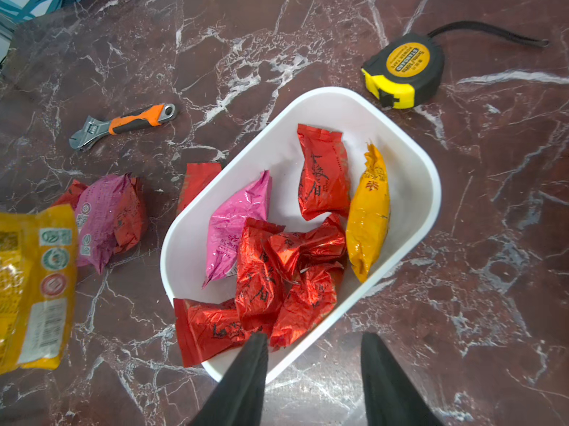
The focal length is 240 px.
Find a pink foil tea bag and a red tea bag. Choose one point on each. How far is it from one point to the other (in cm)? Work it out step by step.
Pink foil tea bag: pixel (249, 202), depth ≈ 23.4 cm
Red tea bag: pixel (324, 183), depth ≈ 23.4 cm
Gap in the image plane ≈ 7.3 cm
Depth gap = 23.4 - 23.4 = 0.0 cm
Straight-line distance = sqrt(gap in the image plane^2 + depth gap^2) = sqrt(7.3^2 + 0.0^2) = 7.3 cm
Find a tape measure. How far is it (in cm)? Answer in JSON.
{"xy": [403, 71], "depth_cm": 24.7}
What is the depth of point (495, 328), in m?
0.212
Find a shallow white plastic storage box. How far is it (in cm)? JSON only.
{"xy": [334, 109], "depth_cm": 24.3}
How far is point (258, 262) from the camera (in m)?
0.223
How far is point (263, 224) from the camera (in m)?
0.241
